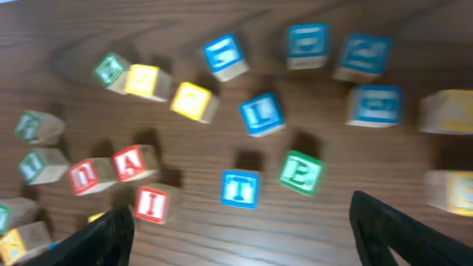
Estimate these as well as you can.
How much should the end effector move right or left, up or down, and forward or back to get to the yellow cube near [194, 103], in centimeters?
left by 3.8; up by 0.1; forward by 14.5
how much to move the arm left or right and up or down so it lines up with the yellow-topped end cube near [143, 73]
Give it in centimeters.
left by 9.3; up by 2.4
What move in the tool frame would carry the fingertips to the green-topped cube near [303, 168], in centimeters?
right by 5.7; down by 3.9; forward by 9.6
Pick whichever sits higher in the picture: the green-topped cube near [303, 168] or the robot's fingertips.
the green-topped cube near [303, 168]
